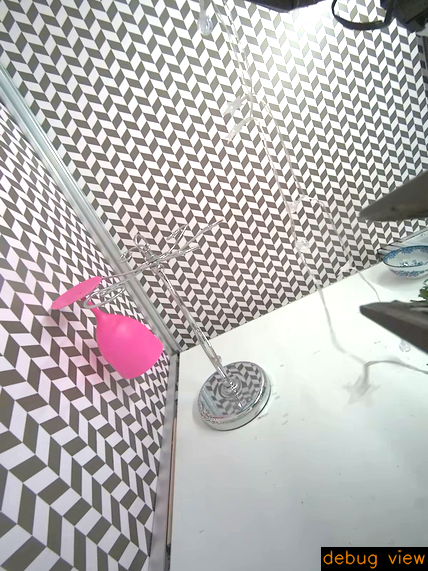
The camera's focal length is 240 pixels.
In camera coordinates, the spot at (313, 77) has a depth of 63 centimetres.
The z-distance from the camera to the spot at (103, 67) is 57 centimetres.
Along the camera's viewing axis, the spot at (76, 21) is 54 centimetres out.
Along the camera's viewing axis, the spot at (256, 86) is 62 centimetres out.
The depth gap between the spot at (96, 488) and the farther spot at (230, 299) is 46 centimetres.
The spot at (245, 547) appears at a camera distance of 31 centimetres.
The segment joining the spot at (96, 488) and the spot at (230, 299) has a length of 54 centimetres.
